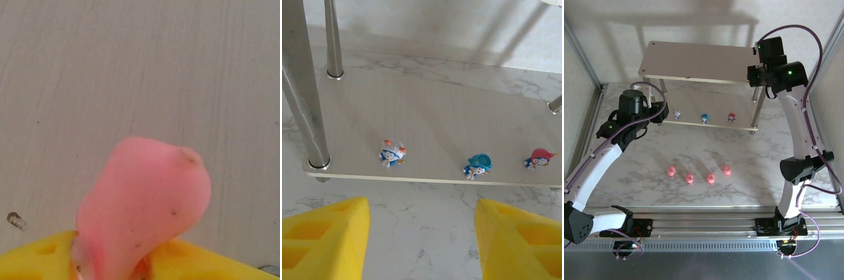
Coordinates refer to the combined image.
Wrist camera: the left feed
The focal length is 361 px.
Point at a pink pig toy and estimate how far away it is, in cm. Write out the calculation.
Location: (145, 201)
Edge pixels: (79, 276), (186, 147)
Size in pixels = sqrt((186 - 79)^2 + (276 - 147)^2) = 168 px
Physical size: about 4.1 cm
Depth = focal length * physical size / size in pixels = 361 * 4.1 / 168 = 8.8 cm
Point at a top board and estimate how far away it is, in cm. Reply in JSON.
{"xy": [45, 27], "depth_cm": 13.7}
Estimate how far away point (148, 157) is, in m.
0.090
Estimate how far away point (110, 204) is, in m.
0.086
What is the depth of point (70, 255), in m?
0.078
